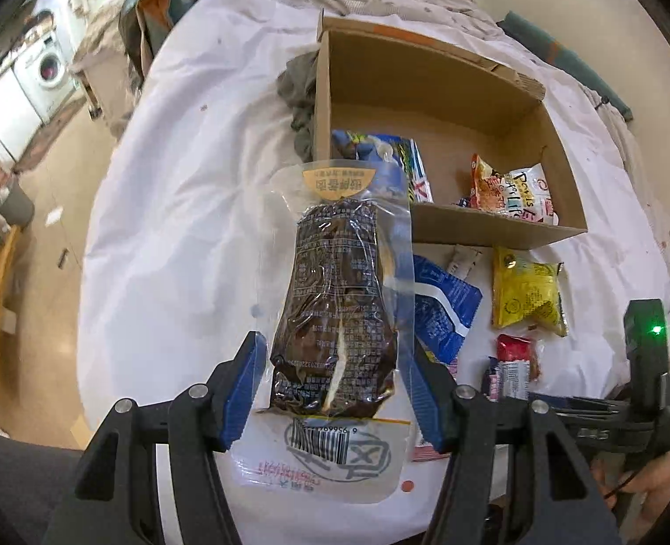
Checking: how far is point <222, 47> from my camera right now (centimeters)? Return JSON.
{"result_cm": 29.9}
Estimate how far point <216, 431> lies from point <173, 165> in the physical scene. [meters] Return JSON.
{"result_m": 0.293}
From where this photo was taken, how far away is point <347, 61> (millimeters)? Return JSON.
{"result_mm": 212}
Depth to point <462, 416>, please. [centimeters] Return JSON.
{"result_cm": 6.5}
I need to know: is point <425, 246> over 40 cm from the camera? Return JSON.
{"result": false}
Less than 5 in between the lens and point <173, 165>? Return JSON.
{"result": false}
